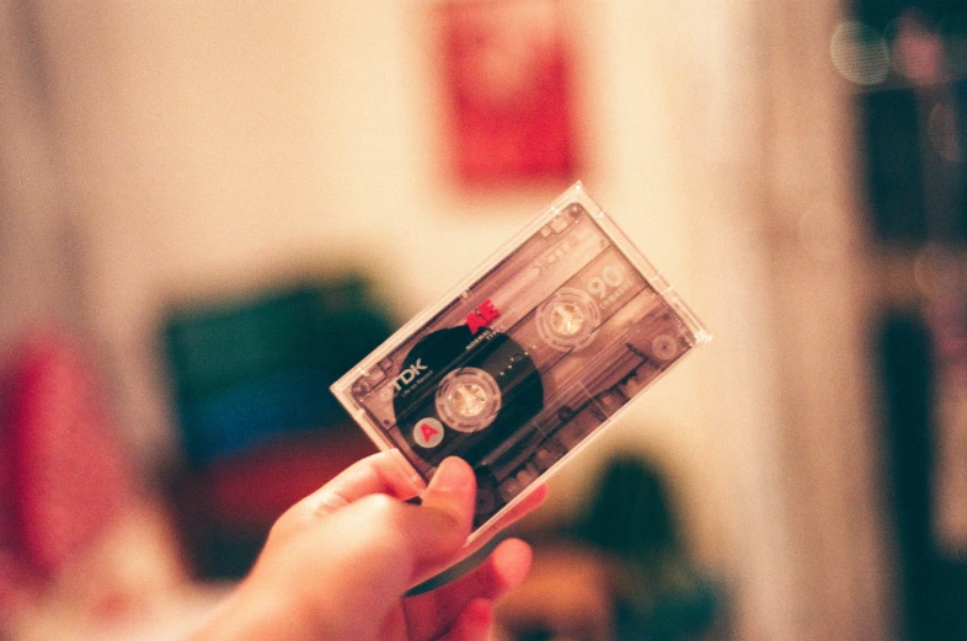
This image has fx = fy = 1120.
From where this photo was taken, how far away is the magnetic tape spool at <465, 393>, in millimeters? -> 362 millimeters from the camera.
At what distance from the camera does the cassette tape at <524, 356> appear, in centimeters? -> Somewhere near 36.7 centimeters.
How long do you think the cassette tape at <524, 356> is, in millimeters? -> Around 106 millimeters, longest side.
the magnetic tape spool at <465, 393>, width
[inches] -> The magnetic tape spool at <465, 393>: about 1.9 inches.
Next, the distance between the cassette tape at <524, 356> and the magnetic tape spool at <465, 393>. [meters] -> ~0.023 meters
